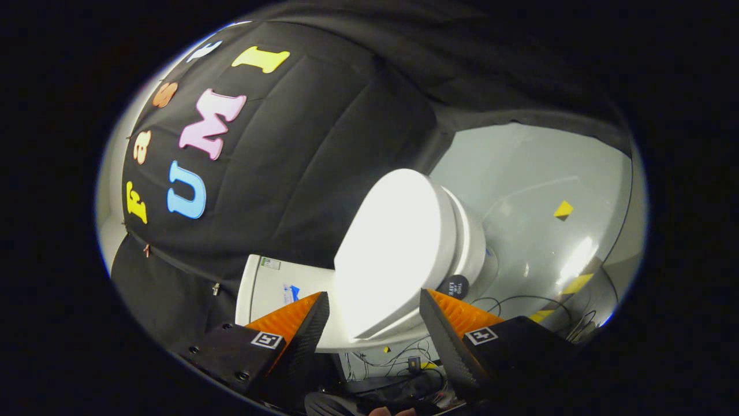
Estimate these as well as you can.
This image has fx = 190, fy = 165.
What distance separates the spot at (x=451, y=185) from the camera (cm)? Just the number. 83.8
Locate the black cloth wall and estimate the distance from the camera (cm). (x=323, y=144), 75.3 cm
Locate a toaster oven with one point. toaster oven not visible
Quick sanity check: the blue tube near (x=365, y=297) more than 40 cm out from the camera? blue tube not visible
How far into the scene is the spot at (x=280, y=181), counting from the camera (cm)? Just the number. 77.6
